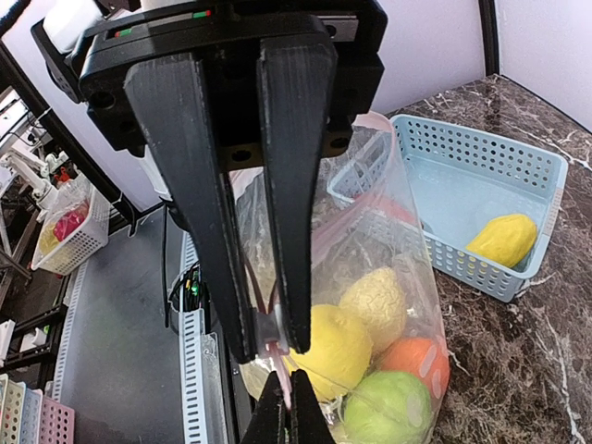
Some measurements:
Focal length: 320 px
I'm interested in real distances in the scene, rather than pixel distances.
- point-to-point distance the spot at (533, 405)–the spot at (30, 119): 118 cm
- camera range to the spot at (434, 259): 37 cm
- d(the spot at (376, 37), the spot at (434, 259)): 34 cm
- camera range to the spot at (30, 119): 66 cm
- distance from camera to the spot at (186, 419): 37 cm
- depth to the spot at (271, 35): 7 cm
